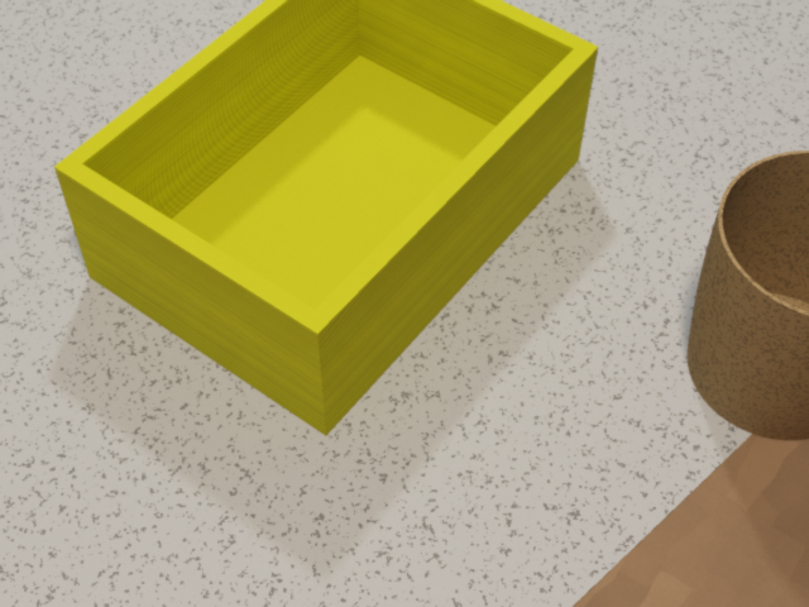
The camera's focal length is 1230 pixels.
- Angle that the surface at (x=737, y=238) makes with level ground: 87°
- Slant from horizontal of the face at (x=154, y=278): 90°
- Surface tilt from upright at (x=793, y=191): 1°
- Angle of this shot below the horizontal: 53°
